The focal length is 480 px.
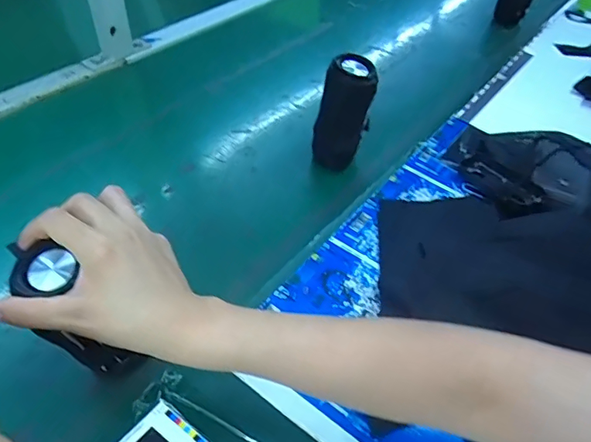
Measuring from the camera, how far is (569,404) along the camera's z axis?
0.934 ft

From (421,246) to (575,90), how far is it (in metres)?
0.515

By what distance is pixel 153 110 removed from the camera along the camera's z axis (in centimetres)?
85.3

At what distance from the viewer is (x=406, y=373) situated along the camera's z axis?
32.7cm

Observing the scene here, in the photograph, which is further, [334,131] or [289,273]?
[334,131]

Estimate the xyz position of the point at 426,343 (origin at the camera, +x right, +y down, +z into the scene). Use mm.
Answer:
(91, 85, 332)

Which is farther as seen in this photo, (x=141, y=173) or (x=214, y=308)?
(x=141, y=173)

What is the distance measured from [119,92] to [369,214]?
1.651 feet

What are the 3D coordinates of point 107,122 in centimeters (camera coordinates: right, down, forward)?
(-33.1, -17.4, 84.8)

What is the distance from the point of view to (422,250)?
52.2 centimetres

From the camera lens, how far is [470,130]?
0.720 m

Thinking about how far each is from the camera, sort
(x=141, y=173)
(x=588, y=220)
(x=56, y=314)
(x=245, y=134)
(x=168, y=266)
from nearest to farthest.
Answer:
1. (x=56, y=314)
2. (x=168, y=266)
3. (x=588, y=220)
4. (x=245, y=134)
5. (x=141, y=173)

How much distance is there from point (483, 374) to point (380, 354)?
6.8 cm

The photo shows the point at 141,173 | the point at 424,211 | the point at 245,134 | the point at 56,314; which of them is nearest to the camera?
the point at 56,314

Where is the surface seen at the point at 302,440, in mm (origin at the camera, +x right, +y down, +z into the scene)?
(6, 183, 402)

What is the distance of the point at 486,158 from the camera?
2.149 ft

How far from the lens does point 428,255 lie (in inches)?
20.32

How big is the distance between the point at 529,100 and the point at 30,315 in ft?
2.723

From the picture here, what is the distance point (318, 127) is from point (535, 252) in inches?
11.84

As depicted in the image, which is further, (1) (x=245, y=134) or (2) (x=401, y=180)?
(1) (x=245, y=134)

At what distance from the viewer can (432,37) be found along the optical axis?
93.4 centimetres

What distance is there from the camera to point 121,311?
31.8 cm

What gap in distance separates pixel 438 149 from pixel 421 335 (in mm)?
418
